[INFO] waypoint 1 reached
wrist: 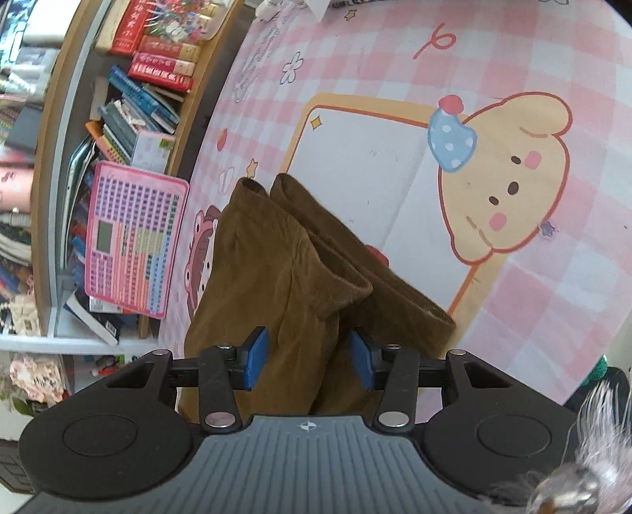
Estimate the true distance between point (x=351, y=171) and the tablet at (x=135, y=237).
50.2 cm
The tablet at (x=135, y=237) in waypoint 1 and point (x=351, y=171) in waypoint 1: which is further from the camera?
the tablet at (x=135, y=237) in waypoint 1
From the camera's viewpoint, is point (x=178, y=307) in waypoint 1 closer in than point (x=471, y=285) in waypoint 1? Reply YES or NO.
NO
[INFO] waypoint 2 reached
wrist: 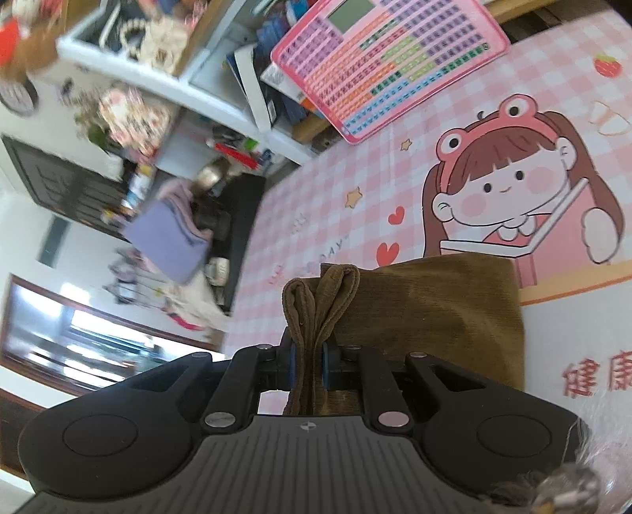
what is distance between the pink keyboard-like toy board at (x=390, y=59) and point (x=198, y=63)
37.7 cm
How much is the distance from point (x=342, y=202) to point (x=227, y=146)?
36.4 cm
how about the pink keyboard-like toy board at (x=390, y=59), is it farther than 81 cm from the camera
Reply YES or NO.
NO
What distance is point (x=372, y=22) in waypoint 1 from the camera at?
18.6 cm
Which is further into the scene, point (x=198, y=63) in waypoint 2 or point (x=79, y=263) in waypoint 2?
point (x=79, y=263) in waypoint 2
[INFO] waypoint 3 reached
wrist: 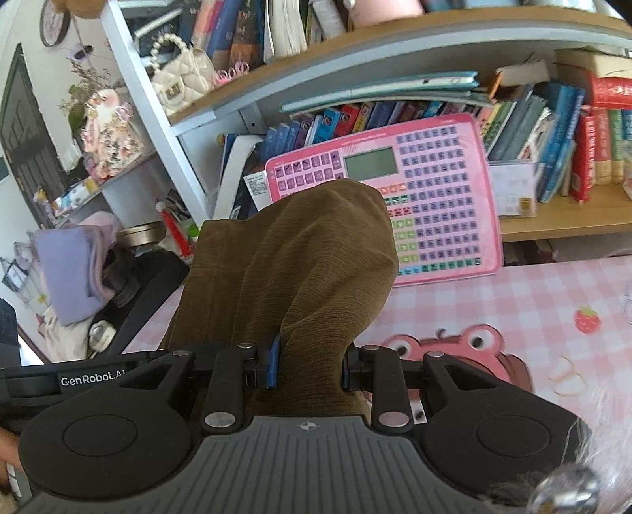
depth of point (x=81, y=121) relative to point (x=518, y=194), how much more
48.2 cm
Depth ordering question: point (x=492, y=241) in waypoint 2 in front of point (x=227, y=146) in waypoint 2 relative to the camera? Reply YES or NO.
YES
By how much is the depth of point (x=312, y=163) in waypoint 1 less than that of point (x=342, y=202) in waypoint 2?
20.1 cm
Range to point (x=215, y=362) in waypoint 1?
8.3 cm
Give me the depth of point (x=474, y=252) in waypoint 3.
33.7 cm
